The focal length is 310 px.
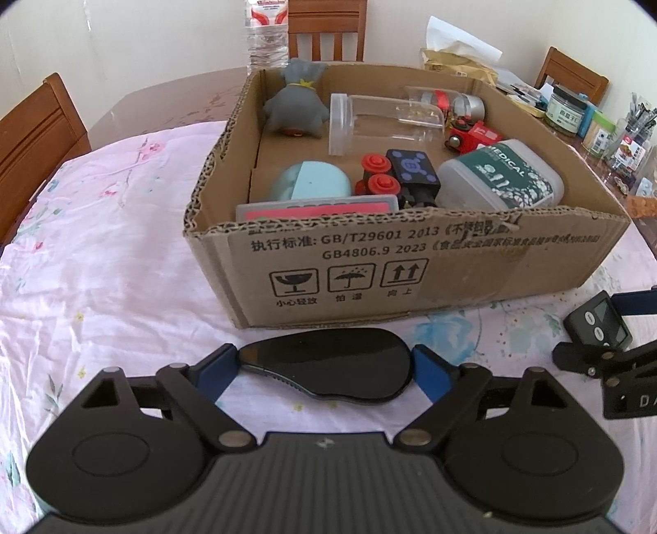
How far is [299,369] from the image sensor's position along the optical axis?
0.139 m

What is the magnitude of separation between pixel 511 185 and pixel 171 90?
557 mm

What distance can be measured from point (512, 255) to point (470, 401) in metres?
0.089

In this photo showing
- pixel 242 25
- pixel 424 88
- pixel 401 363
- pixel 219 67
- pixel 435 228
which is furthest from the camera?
pixel 219 67

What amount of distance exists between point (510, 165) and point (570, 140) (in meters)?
0.402

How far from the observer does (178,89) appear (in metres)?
0.432

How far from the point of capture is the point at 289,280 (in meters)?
0.127

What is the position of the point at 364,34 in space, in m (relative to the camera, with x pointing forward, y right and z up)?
(0.874, 0.147, 0.902)

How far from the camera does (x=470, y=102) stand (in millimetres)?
260

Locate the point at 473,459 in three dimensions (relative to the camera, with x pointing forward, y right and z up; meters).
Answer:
(0.049, 0.030, -0.037)

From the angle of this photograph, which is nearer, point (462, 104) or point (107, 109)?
point (462, 104)

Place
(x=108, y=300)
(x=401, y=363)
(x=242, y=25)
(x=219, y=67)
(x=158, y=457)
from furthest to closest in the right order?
(x=219, y=67), (x=242, y=25), (x=108, y=300), (x=401, y=363), (x=158, y=457)

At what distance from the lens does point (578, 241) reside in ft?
0.408

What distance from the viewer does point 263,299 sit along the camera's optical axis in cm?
13.7

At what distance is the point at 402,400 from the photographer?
139mm

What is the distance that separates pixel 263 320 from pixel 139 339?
7.9 centimetres

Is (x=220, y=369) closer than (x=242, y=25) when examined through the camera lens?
Yes

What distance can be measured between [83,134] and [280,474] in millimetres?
598

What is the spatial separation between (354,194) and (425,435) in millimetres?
177

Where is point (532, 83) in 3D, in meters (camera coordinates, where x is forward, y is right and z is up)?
(1.057, 1.062, 0.985)

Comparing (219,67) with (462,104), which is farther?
(219,67)

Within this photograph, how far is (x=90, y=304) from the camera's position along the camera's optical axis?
0.538 ft

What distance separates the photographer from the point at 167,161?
0.264m
